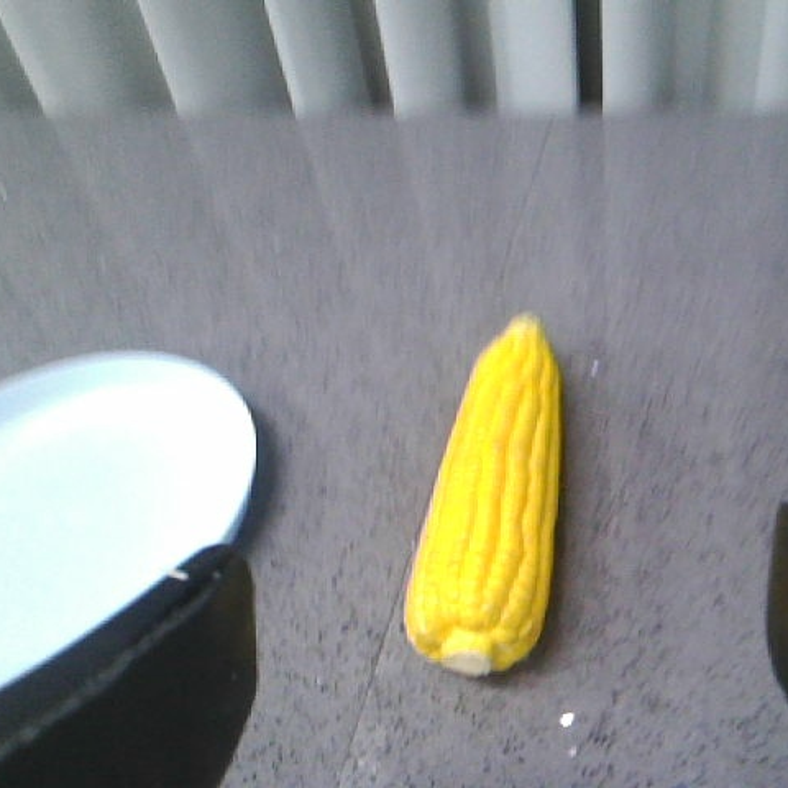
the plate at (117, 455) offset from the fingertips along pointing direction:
10.2 in
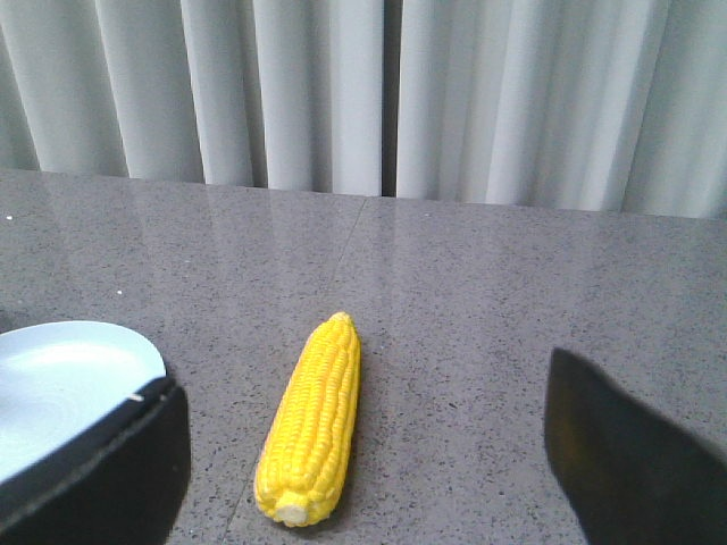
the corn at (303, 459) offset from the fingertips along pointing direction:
5.9 in
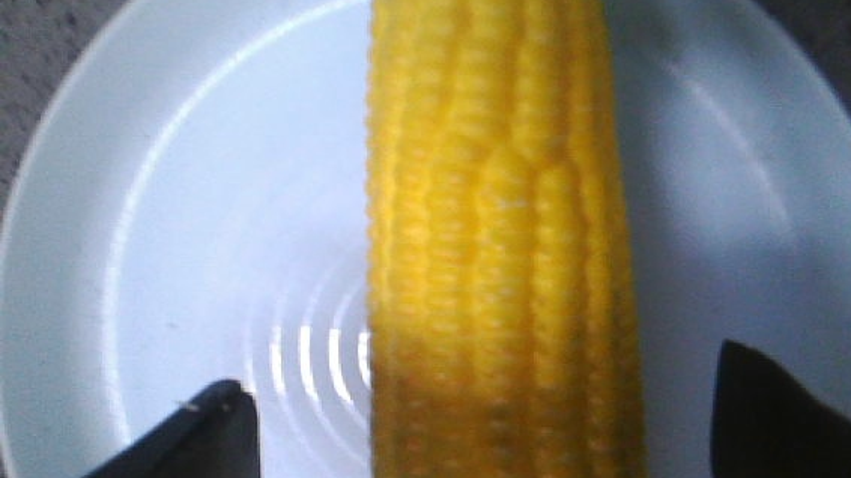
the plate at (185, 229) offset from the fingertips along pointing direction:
2.4 in
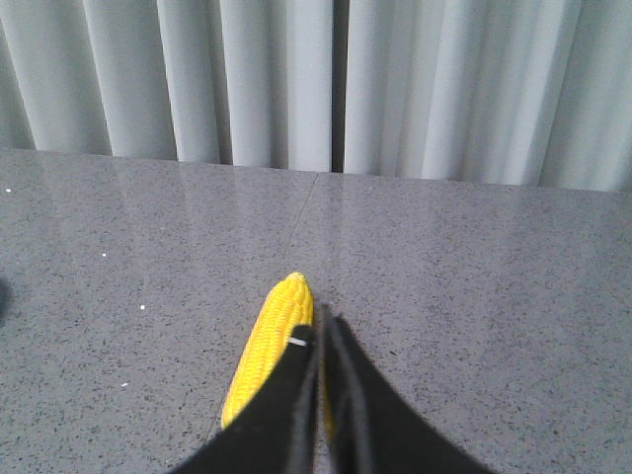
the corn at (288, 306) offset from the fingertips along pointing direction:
9.5 in
